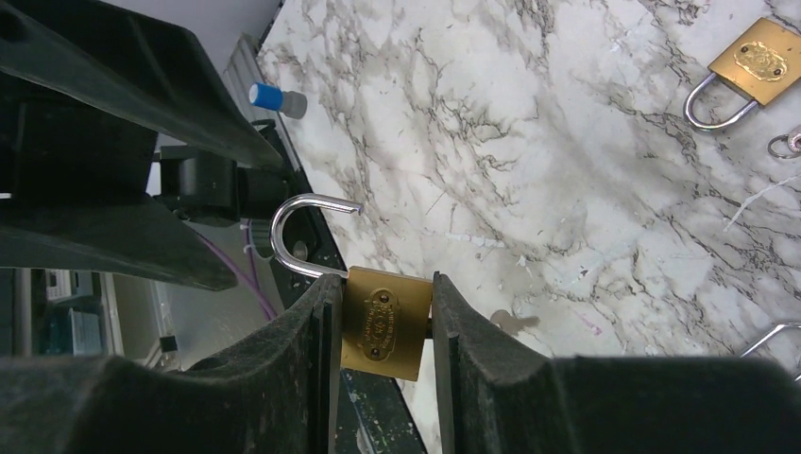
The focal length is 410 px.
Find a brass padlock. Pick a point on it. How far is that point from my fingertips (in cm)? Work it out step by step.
Where the fingertips would meet: pixel (388, 281), depth ≈ 14.9 cm
Brass padlock: pixel (758, 65), depth ≈ 21.1 cm
Forward = object depth - fingertip depth = 21.1 - 14.9 = 6.2 cm
Right of the fingertips ≈ 19.1 cm
Down from the fingertips ≈ -10.4 cm
Total distance = √(forward² + right² + down²) = √(6.2² + 19.1² + (-10.4)²) = 22.6 cm
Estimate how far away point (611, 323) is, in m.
0.266
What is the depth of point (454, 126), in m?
0.358
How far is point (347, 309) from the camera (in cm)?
14.9
